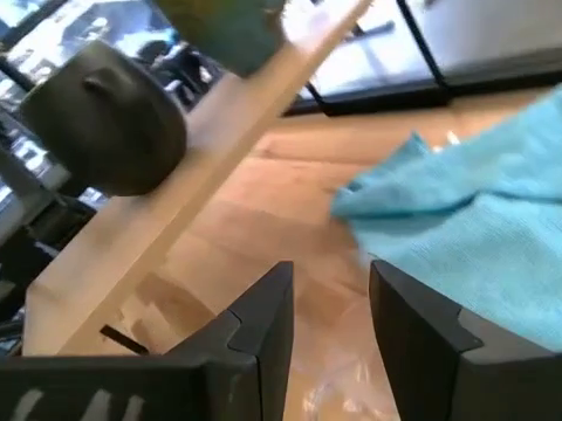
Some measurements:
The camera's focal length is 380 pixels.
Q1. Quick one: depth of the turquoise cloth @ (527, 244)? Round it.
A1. Roughly 21 cm.

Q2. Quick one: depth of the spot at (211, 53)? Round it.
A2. Roughly 36 cm.

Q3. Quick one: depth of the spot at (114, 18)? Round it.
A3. Roughly 325 cm.

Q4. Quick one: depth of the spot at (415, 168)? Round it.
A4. Roughly 32 cm.

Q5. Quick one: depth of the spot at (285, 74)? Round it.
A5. Roughly 31 cm.

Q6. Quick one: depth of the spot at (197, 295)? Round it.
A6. Roughly 47 cm.

